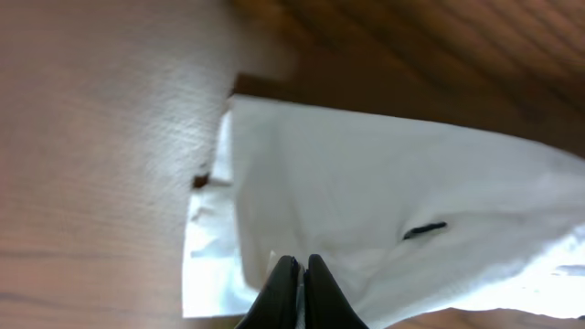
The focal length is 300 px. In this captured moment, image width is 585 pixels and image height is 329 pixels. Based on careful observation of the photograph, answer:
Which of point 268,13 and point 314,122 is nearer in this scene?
point 268,13

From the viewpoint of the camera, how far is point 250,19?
14.8cm

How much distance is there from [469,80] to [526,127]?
2.70 inches

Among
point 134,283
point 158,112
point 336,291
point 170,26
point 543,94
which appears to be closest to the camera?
point 336,291

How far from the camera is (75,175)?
6.96 inches

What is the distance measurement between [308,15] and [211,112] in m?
0.074

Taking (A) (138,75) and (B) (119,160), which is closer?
(A) (138,75)

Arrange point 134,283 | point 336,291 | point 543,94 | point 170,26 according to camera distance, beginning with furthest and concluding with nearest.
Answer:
point 134,283
point 543,94
point 170,26
point 336,291

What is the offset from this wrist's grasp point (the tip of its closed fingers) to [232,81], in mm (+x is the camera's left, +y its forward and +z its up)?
(33, 67, 80)

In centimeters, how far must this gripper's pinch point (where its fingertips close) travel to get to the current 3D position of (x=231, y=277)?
15.4

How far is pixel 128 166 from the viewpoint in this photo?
17.9 centimetres

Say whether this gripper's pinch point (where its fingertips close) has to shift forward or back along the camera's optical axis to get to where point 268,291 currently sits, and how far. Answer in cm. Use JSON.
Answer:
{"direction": "back", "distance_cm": 2.5}

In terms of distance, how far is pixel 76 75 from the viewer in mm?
149

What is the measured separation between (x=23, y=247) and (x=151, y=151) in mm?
119

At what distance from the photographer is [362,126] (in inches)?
7.17

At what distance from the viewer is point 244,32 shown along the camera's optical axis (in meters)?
0.150

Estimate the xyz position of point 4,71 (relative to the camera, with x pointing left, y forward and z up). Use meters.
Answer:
(0.141, 0.143, 0.045)

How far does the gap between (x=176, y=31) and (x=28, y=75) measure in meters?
0.077

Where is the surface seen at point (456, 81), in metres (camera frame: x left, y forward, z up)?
(-0.101, 0.184, 0.052)

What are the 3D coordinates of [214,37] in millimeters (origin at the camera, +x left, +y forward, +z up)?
(41, 150, 65)

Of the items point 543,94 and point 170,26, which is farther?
point 543,94

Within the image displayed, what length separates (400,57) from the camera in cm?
17.0

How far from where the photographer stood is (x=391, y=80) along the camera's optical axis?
0.177 m

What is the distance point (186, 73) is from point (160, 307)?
20.4 centimetres

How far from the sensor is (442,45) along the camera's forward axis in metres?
0.170

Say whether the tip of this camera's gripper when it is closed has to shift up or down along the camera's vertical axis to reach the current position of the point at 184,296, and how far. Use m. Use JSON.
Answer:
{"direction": "down", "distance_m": 0.069}
